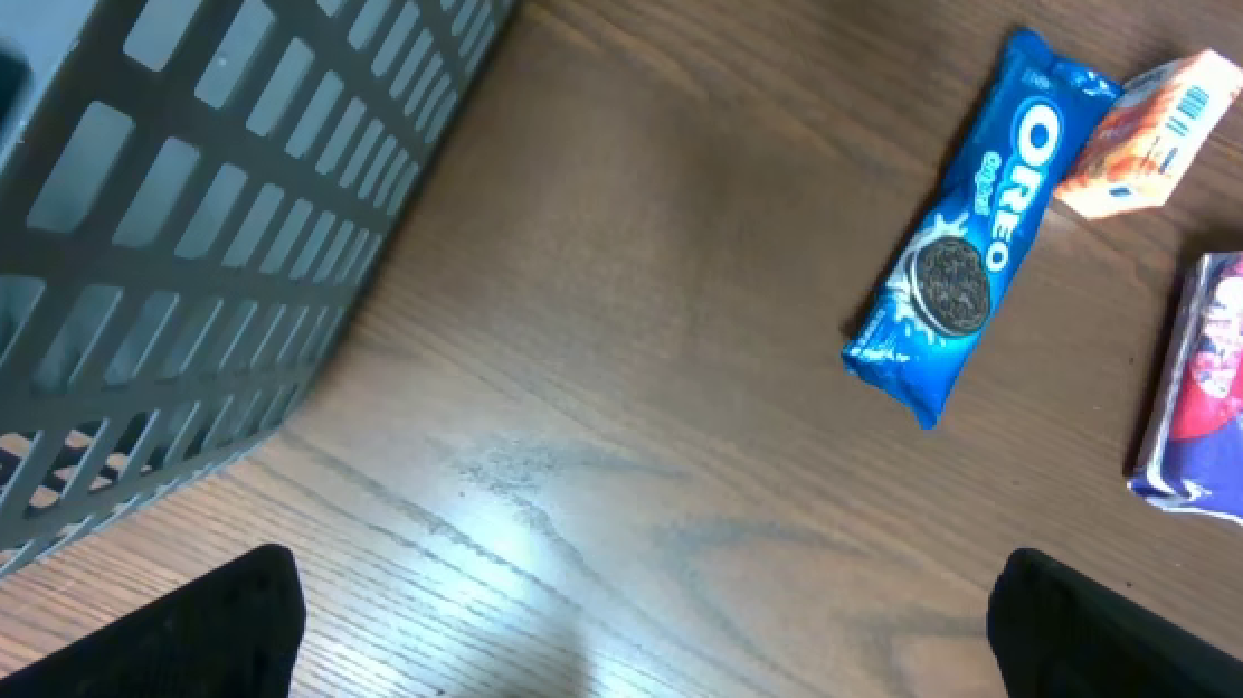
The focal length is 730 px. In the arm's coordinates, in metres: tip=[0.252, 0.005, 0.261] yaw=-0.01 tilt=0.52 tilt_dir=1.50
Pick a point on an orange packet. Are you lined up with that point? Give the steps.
Orange packet: pixel (1177, 99)
Going straight down, the gripper lands at: (621, 433)
Gap right in the image ≈ 0.246 m
Gap up in the image ≈ 0.153 m
Image right, in the arm's axes = (cos(yaw), sin(yaw)) = (cos(-0.01), sin(-0.01)) = (1.000, -0.010)
Image up, in the arm's axes = (-sin(yaw), cos(yaw)) = (0.010, 1.000)
Move = gap right × image right + gap up × image up = 0.246 × (1.000, -0.010) + 0.153 × (0.010, 1.000) = (0.248, 0.151) m
Target = tip + move = (0.252, 0.005) + (0.248, 0.151) = (0.500, 0.156) m
Distance to move = √(0.248² + 0.151²) = 0.290 m
Lined up (within 0.02 m)? 0.290 ≥ 0.02, so no
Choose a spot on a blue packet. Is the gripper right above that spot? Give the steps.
Blue packet: pixel (1051, 97)
Going straight down, the gripper lands at: (621, 433)
Gap right in the image ≈ 0.208 m
Gap up in the image ≈ 0.166 m
Image right, in the arm's axes = (cos(yaw), sin(yaw)) = (cos(-0.01), sin(-0.01)) = (1.000, -0.010)
Image up, in the arm's axes = (-sin(yaw), cos(yaw)) = (0.010, 1.000)
Move = gap right × image right + gap up × image up = 0.208 × (1.000, -0.010) + 0.166 × (0.010, 1.000) = (0.210, 0.164) m
Target = tip + move = (0.252, 0.005) + (0.210, 0.164) = (0.462, 0.169) m
Distance to move = √(0.210² + 0.164²) = 0.266 m
Lined up (within 0.02 m)? 0.266 ≥ 0.02, so no
